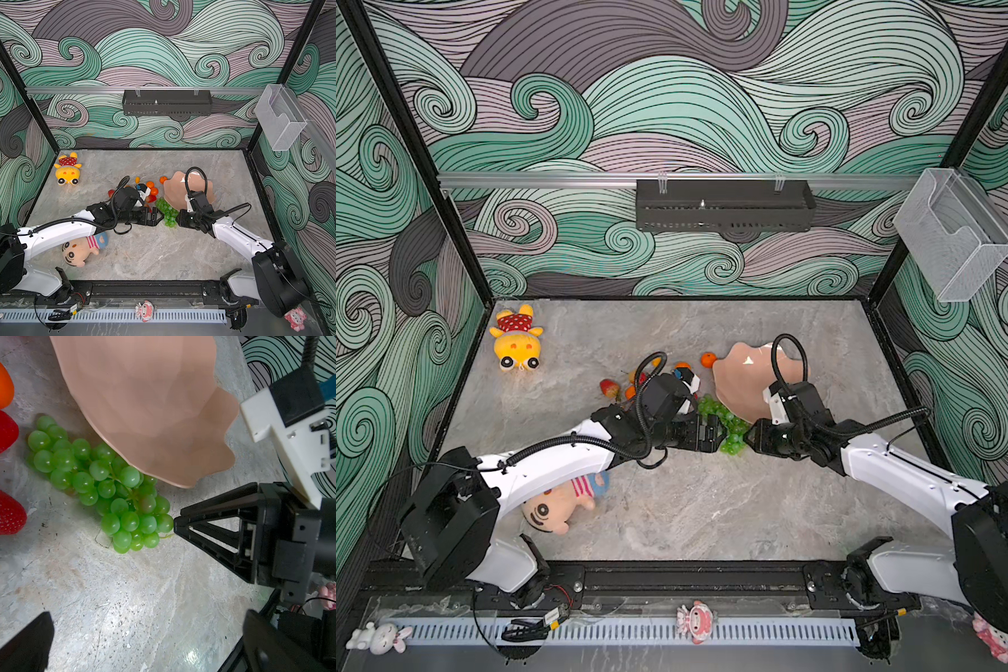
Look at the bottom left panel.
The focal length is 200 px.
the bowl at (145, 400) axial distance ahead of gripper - 24.8 cm
